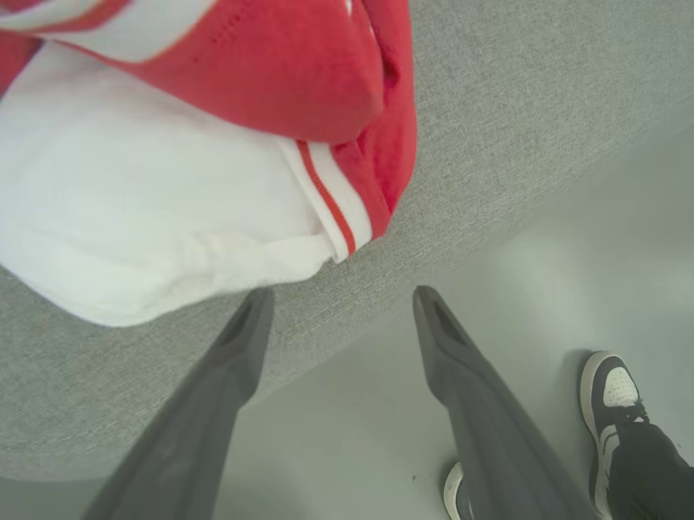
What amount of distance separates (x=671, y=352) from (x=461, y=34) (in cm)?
76.2

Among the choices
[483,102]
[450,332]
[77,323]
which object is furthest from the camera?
[483,102]

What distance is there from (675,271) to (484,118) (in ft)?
2.419

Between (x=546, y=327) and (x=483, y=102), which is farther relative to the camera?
(x=546, y=327)

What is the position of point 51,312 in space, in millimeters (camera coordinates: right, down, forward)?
(-97, 17, 114)

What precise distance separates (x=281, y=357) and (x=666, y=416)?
804mm

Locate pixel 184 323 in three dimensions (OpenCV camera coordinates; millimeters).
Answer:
(-57, 22, 124)

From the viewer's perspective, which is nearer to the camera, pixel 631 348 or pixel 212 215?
pixel 212 215

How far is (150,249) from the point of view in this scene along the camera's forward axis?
0.281 feet

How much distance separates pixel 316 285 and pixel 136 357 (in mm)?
68

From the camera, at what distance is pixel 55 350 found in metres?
0.116

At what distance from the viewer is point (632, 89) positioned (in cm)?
19.7

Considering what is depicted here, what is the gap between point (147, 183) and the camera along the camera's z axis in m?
0.087

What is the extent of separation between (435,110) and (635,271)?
2.178 feet

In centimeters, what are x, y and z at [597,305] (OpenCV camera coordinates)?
(43.0, 7.7, 58.0)

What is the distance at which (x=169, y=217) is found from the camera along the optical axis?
86 mm

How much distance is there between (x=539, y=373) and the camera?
1.763ft

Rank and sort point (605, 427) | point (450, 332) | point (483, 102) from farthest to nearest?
point (605, 427) > point (483, 102) > point (450, 332)

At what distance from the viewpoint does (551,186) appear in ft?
0.583

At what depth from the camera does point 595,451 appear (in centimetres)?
53.7

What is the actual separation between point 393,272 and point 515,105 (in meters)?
0.105

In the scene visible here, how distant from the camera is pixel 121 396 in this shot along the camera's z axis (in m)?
0.123
